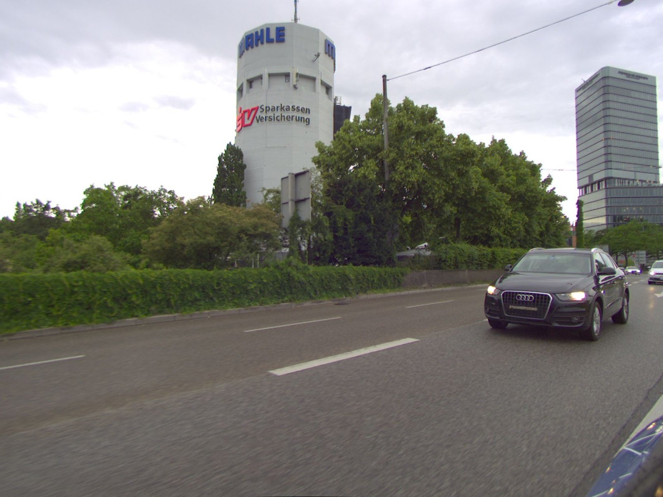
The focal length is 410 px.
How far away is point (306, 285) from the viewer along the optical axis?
14.5 meters

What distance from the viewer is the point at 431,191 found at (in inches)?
869

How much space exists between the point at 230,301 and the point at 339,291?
4.71 m

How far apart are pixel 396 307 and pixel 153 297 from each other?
6775mm

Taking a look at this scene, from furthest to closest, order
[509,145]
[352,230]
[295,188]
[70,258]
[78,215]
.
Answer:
[78,215] → [509,145] → [352,230] → [295,188] → [70,258]

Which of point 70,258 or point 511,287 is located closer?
point 511,287

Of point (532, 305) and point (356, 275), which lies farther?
point (356, 275)

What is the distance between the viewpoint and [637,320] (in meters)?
9.40

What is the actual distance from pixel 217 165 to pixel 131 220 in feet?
51.2

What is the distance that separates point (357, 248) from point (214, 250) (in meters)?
6.80

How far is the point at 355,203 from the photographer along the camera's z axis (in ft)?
63.7

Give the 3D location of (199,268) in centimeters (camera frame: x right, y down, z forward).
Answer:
(-464, 67, 1415)

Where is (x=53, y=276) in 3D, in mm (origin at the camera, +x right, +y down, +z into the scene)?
(-6585, 633, 9353)

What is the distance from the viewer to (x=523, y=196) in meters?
39.1

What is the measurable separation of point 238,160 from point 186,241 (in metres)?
45.1

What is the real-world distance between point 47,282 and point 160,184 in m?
41.1

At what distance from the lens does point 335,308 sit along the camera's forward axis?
40.6 ft

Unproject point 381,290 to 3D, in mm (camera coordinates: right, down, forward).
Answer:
(2056, 1698, 17523)

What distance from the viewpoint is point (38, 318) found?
344 inches

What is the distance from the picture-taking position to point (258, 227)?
14.5 meters

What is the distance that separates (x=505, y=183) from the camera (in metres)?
37.7

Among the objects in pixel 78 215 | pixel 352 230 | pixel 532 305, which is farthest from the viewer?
pixel 78 215
